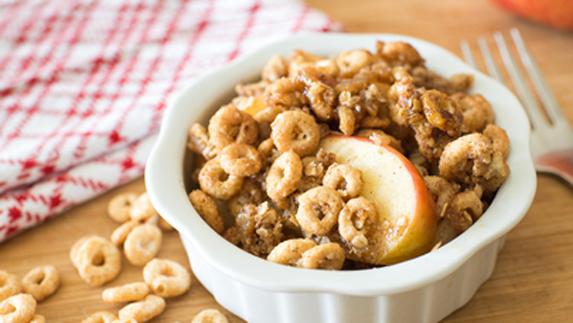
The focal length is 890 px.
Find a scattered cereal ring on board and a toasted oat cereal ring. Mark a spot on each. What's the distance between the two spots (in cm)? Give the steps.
Scattered cereal ring on board: pixel (97, 260), depth ≈ 26.6 cm
Toasted oat cereal ring: pixel (231, 127), depth ≈ 25.0 cm
Gap in the image plane ≈ 5.7 cm
Depth gap = 26.6 - 25.0 = 1.6 cm
Straight-line distance = √(gap in the image plane² + depth gap²) = √(5.7² + 1.6²) = 5.9 cm
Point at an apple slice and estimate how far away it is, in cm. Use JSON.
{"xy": [389, 197], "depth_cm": 23.0}
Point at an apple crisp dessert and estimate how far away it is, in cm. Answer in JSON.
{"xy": [347, 158], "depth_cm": 24.1}
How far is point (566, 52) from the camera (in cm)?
35.0
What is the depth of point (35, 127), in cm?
30.9
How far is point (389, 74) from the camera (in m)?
0.259
